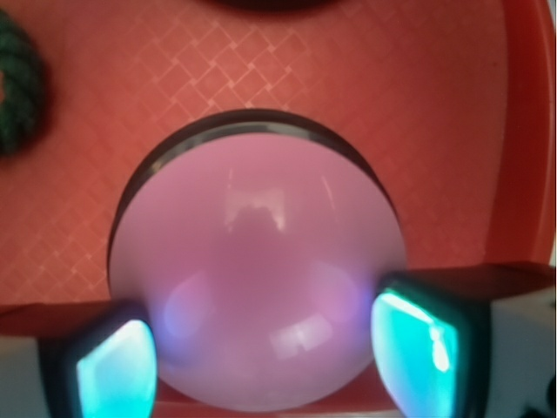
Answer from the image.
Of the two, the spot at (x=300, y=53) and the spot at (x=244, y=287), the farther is the spot at (x=300, y=53).
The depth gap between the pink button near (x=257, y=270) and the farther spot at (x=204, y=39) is 0.8 inches.
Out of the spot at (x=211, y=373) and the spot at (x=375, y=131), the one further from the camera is the spot at (x=375, y=131).
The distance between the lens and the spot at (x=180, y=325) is 2.7 inches.
